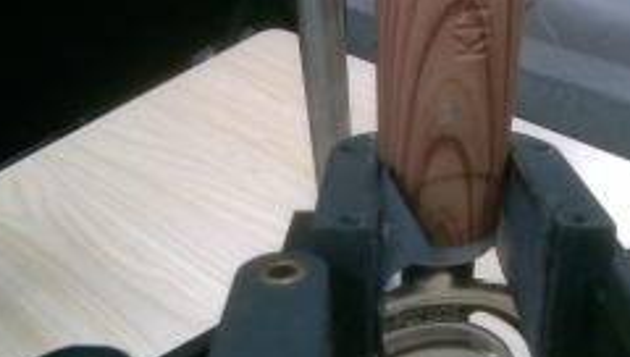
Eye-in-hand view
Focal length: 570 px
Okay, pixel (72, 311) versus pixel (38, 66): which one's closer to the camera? Pixel (72, 311).
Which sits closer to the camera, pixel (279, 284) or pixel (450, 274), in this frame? Pixel (279, 284).
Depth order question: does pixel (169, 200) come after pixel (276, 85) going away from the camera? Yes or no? No.
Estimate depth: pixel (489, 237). 4.1 inches.
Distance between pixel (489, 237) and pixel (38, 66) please 53.6 inches.
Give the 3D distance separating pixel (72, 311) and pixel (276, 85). 11.6 inches.
